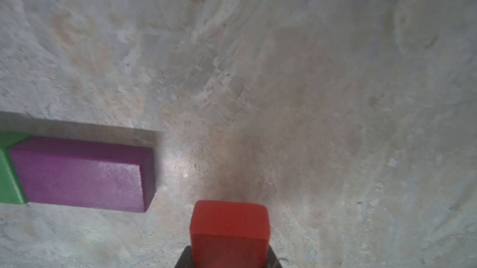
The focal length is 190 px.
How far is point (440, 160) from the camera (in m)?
0.103
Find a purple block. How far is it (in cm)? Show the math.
Position in the image: (70, 172)
Opposite edges: (78, 205), (84, 141)
Size in the image = sqrt((84 - 78)**2 + (205 - 141)**2) = 64 px
Actual size ~ 3.2 cm
Depth = focal length * actual size / size in the image = 190 * 3.2 / 64 = 9.5 cm
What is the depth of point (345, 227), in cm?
12.3
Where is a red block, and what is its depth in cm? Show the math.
Position in the image: (242, 248)
Opposite edges: (192, 250), (266, 255)
Size in the image = sqrt((266 - 192)**2 + (255 - 250)**2) = 74 px
Actual size ~ 3.2 cm
Depth = focal length * actual size / size in the image = 190 * 3.2 / 74 = 8.2 cm
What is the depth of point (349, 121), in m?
0.096
